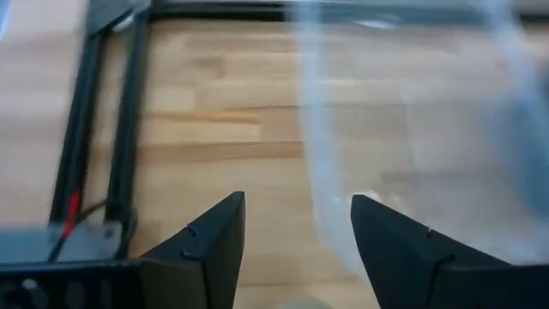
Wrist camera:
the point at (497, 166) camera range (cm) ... 35.3
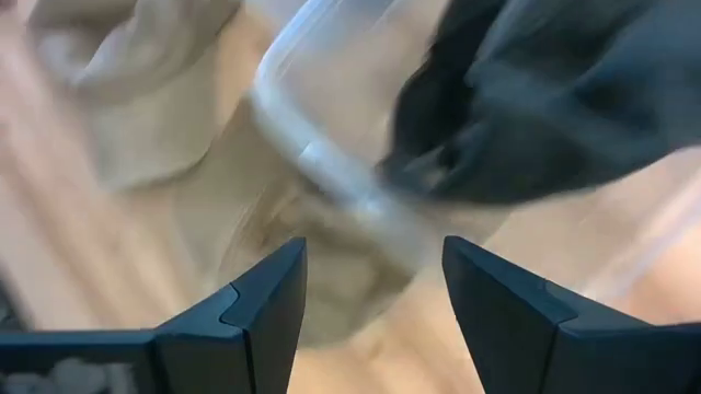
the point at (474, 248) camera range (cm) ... 9.4
